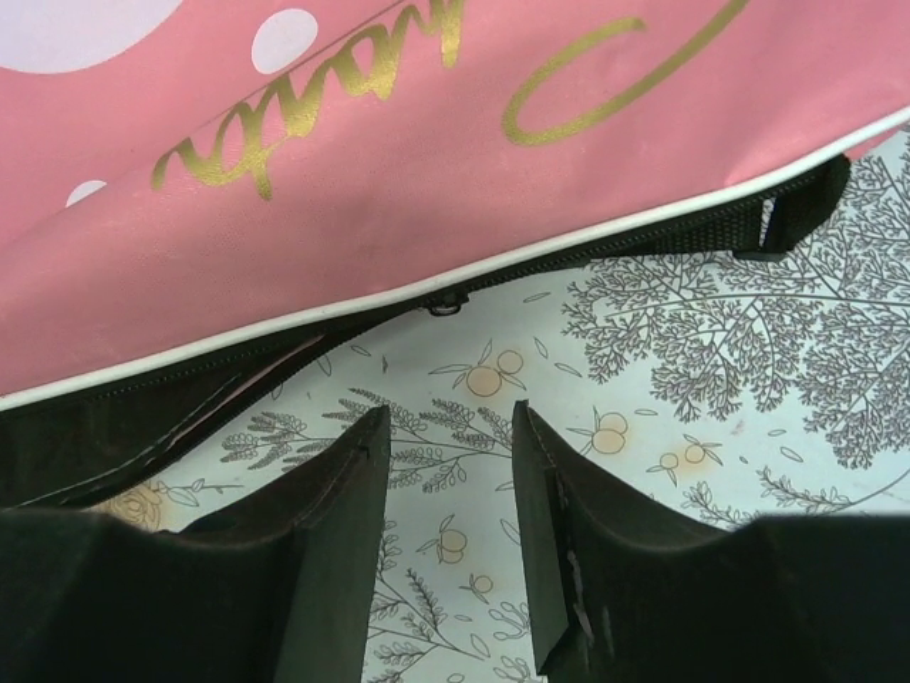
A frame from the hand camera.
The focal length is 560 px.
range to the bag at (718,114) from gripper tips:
9.5 cm
